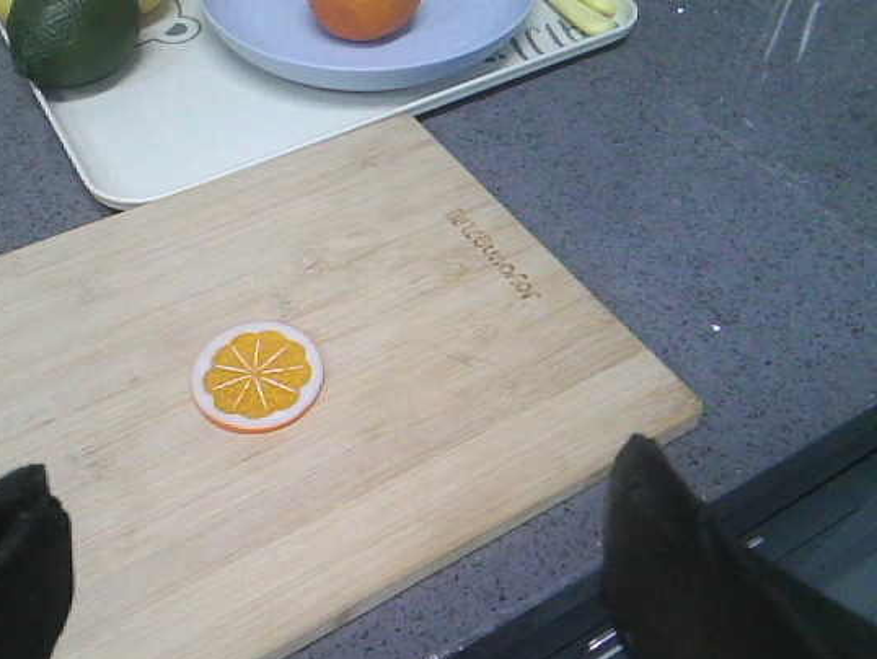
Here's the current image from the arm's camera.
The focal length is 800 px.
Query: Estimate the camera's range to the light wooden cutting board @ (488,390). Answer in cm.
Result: 34cm.
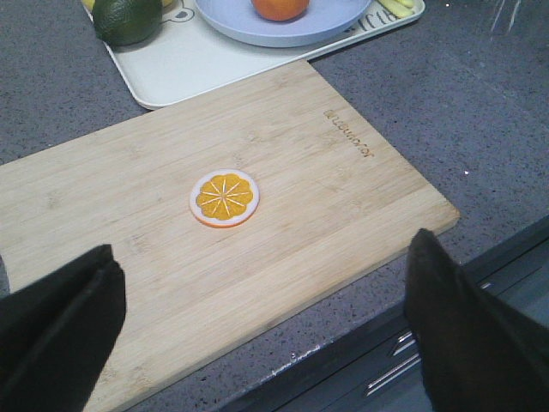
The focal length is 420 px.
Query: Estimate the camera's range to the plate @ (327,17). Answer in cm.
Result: 53cm.
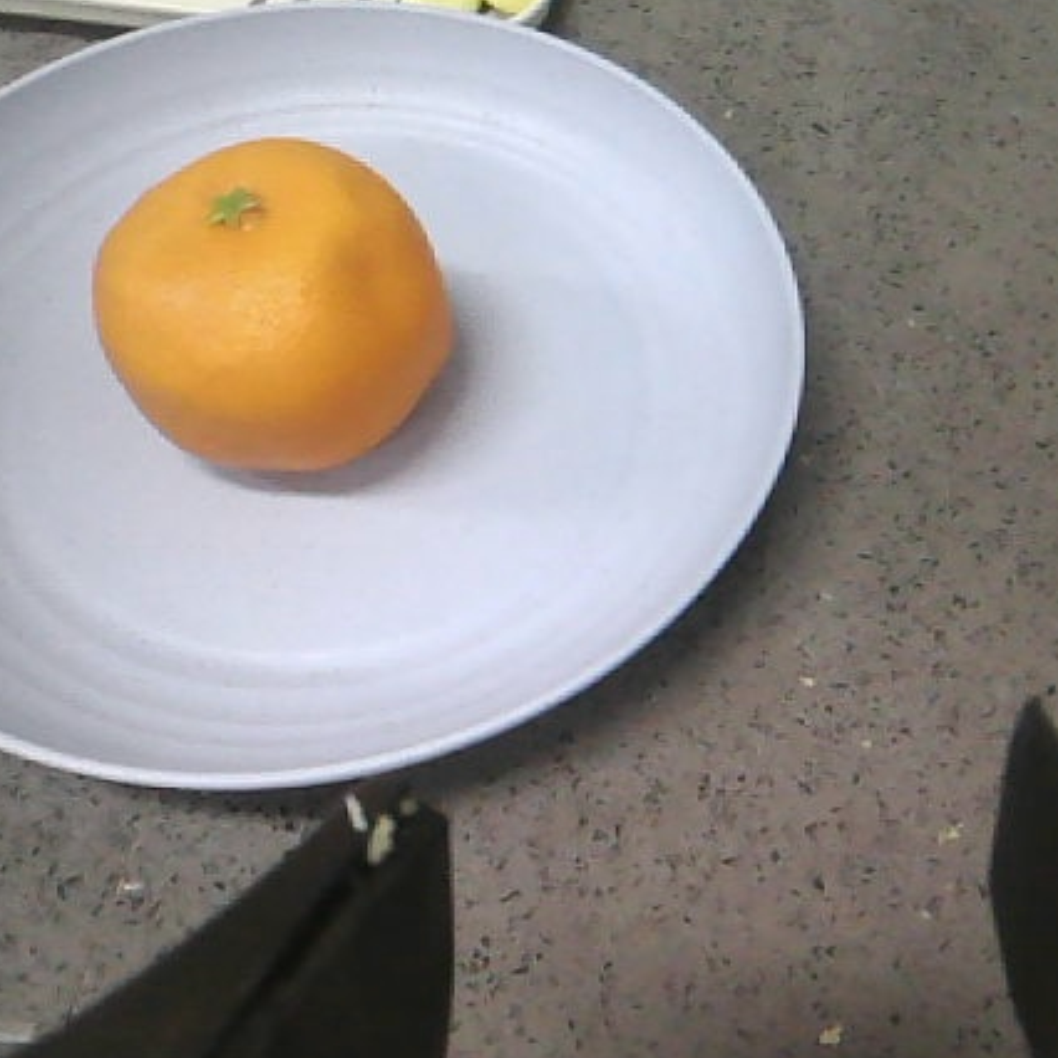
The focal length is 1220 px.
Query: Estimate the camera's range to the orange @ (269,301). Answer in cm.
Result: 25cm.
